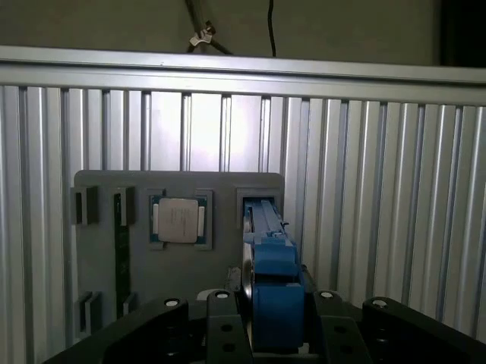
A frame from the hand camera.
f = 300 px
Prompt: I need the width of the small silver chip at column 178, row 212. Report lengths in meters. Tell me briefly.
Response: 0.038 m wide.

